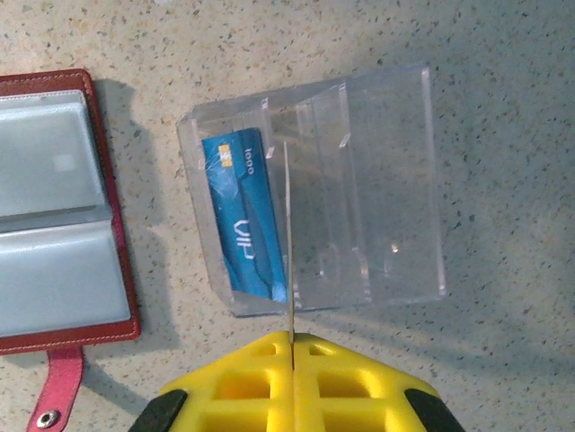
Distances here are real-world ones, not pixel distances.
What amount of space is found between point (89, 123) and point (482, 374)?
29.5cm

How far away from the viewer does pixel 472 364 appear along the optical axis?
23.9 centimetres

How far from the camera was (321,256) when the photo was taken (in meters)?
0.218

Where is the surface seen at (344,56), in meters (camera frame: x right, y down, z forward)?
(0.031, -0.092, 0.197)

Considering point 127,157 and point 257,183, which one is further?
point 127,157

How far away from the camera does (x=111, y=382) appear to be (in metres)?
0.228

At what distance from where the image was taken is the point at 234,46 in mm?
193

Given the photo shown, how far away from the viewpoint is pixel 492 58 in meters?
0.201

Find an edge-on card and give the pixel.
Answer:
(290, 234)

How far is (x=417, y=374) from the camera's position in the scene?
23.8cm

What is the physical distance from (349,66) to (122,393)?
0.250 m

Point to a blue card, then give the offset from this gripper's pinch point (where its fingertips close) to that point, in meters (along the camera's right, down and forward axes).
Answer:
(244, 216), offset (-0.023, -0.036, 0.082)

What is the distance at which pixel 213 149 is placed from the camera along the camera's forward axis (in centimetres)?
17.5

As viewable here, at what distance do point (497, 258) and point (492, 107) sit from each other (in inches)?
3.71

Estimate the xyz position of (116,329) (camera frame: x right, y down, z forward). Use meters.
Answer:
(-0.105, 0.067, 0.213)

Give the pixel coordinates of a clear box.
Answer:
(386, 207)

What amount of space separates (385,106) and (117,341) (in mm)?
215

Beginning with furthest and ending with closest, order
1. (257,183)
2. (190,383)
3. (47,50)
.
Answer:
(47,50) > (257,183) > (190,383)

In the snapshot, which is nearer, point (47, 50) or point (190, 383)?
point (190, 383)

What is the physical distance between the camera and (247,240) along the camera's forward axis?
17.9 centimetres
